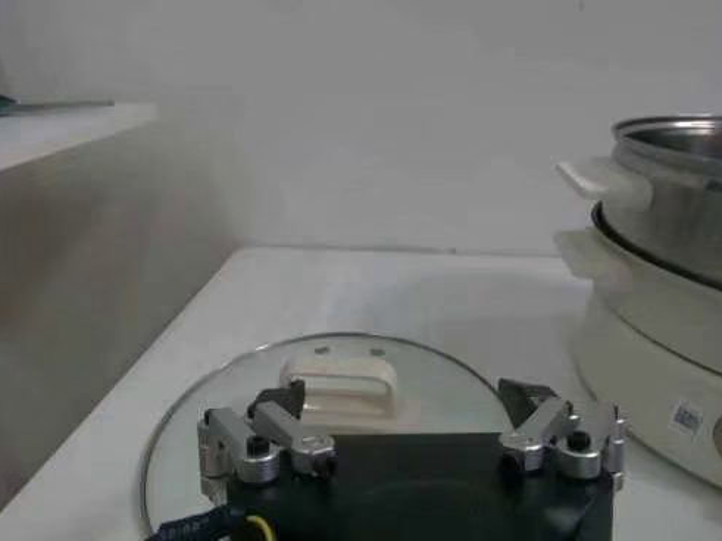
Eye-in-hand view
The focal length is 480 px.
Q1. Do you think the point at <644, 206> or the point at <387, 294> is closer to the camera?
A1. point at <644, 206>

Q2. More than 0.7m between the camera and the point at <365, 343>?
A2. No

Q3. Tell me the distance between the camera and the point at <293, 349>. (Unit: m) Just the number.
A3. 0.49

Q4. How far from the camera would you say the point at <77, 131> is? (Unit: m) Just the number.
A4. 0.44

